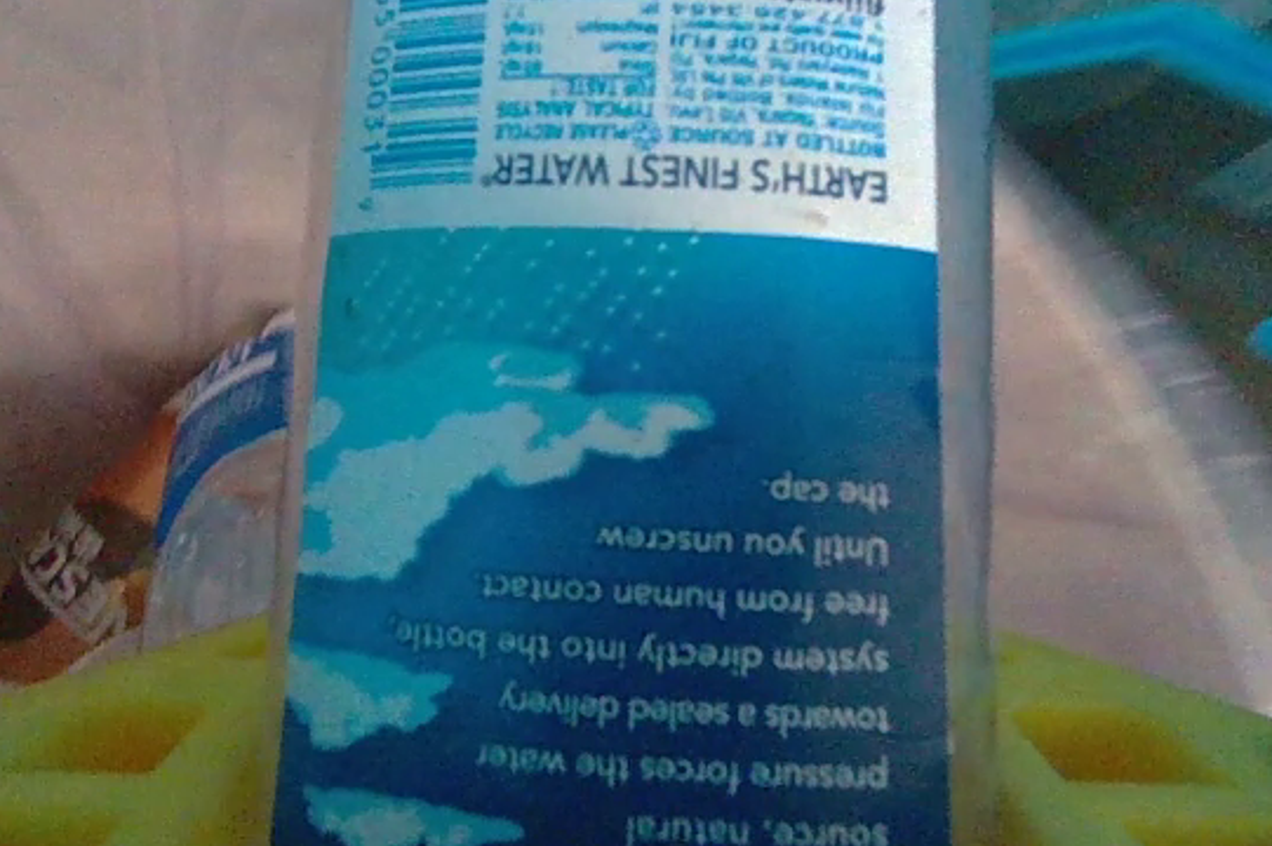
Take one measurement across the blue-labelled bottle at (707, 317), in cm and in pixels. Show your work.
Real size ~ 4.3 cm
Edge pixels: (318, 317), (988, 317)
Size in pixels = 988 - 318 = 670 px
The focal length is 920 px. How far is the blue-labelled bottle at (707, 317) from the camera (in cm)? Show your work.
Depth = focal length * real size / size in pixels = 920 * 4.3 / 670 = 5.9 cm
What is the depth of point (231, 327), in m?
0.248
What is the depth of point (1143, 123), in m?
0.291
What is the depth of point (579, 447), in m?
0.053
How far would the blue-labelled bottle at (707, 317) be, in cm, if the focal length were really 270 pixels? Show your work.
Depth = focal length * real size / size in pixels = 270 * 4.3 / 670 = 1.7 cm
